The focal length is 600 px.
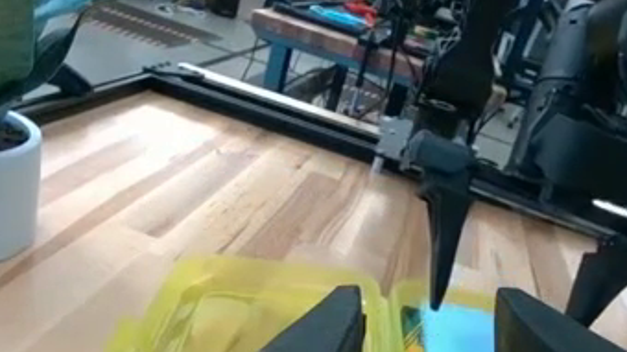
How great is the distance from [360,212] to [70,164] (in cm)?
26.3

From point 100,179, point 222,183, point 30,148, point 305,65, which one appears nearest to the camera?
point 30,148

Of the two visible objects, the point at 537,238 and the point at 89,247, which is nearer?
the point at 89,247

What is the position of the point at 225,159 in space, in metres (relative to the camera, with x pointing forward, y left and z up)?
(0.640, 0.089, 0.017)

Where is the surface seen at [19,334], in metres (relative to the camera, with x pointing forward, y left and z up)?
(0.329, 0.154, -0.084)

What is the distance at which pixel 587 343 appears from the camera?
0.077m

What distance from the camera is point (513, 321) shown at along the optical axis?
0.088 meters

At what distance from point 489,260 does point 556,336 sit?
20.18 inches

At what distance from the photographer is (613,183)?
29.8 centimetres

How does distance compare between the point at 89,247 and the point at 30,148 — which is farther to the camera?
the point at 89,247

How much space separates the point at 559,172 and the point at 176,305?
245 mm

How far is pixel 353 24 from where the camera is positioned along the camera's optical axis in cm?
201.4

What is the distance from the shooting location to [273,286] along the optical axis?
43.2 cm

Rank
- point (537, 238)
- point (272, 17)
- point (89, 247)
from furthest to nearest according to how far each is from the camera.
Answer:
point (272, 17), point (537, 238), point (89, 247)

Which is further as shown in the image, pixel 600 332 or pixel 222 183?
pixel 222 183

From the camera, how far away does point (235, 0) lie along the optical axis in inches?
188.17

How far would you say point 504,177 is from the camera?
33.0 centimetres

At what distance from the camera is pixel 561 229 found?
700 mm

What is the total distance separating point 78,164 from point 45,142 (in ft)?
0.165

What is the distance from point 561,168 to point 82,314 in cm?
28.1

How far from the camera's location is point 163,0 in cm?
489.2

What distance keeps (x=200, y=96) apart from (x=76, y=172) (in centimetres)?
28.7

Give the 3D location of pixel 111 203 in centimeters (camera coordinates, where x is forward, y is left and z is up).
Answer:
(48.8, 15.6, -2.2)
